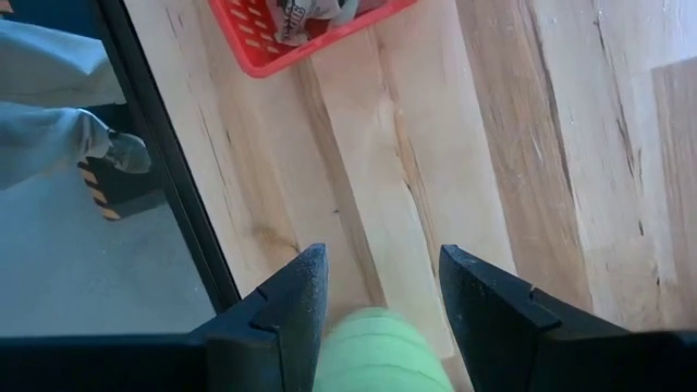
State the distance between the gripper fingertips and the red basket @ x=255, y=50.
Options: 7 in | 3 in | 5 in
5 in
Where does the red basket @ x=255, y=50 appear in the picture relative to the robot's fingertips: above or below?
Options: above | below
above
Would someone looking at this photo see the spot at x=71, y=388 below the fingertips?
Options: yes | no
yes
